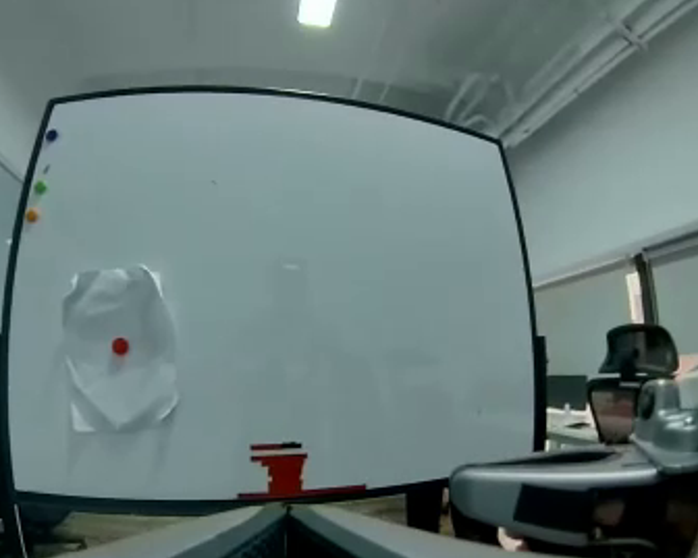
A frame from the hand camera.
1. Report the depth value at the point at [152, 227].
around 20.9 inches
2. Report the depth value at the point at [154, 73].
around 90.2 inches
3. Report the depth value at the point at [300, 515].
around 3.2 inches
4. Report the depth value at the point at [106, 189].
around 20.6 inches
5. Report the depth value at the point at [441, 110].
around 121.2 inches
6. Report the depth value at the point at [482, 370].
around 27.1 inches
